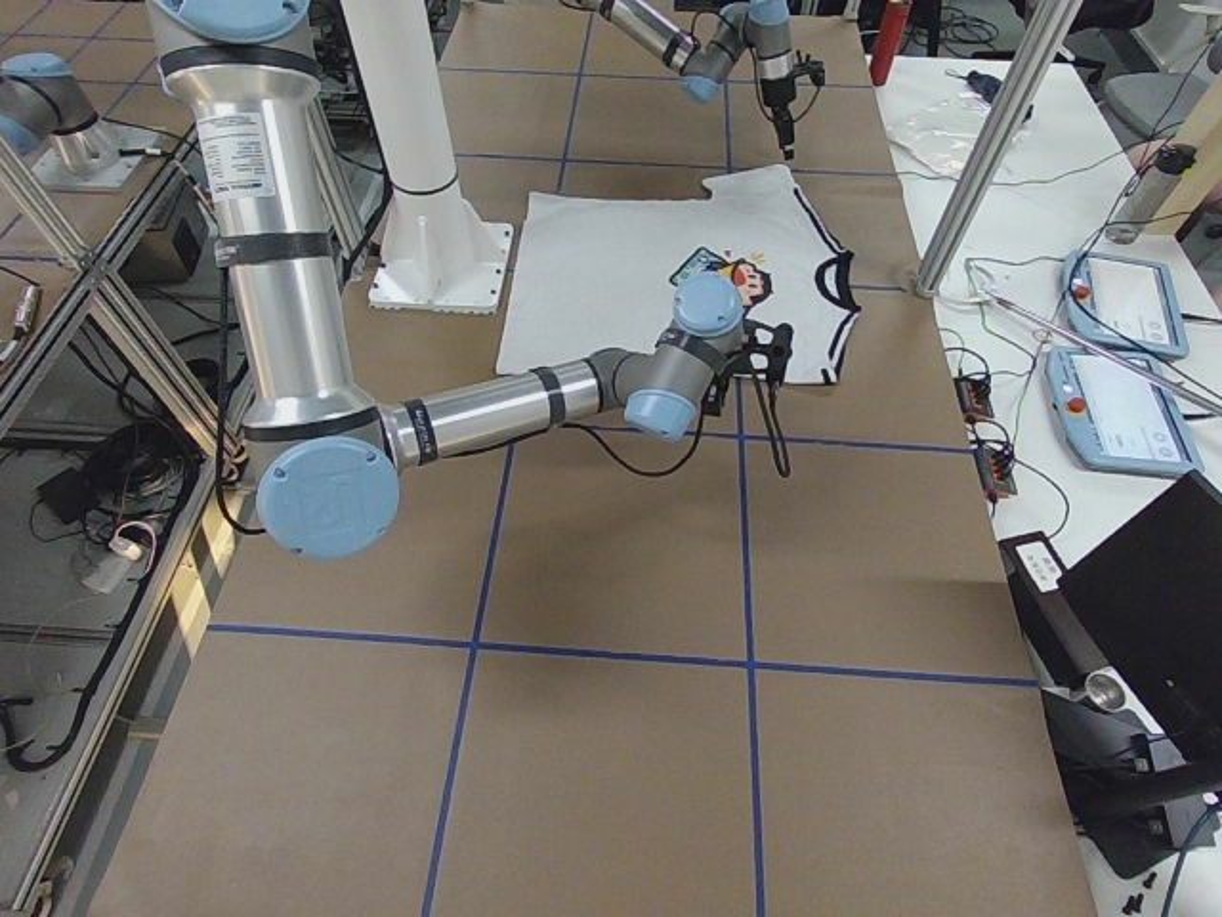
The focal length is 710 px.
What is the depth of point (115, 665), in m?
1.717
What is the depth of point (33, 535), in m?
1.945
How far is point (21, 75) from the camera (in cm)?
151.8
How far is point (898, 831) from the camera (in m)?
0.884
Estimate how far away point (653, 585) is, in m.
1.076
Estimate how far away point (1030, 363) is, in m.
1.474
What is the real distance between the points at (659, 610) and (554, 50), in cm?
171.0
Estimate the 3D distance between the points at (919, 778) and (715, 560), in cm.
39.3
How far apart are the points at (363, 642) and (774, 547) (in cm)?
63.7
